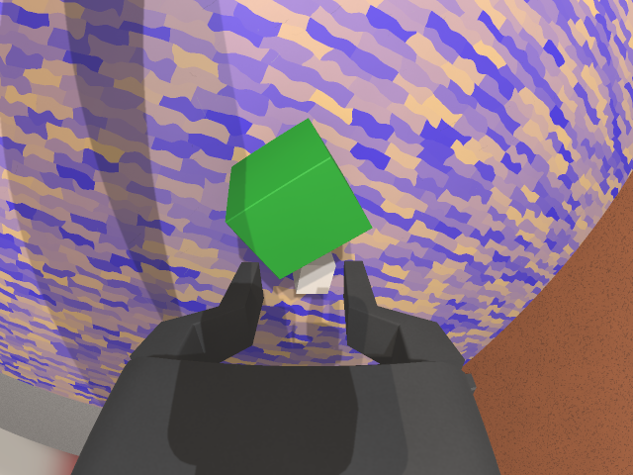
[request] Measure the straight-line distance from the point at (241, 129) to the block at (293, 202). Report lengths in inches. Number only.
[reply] 2.6
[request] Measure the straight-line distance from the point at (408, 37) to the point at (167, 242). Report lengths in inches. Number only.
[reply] 7.8
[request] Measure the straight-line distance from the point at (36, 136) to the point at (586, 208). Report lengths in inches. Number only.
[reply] 18.8
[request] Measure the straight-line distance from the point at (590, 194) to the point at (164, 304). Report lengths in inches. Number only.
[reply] 16.5
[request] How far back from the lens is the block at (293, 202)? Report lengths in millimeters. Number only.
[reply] 137
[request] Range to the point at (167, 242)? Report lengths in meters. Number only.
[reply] 0.206
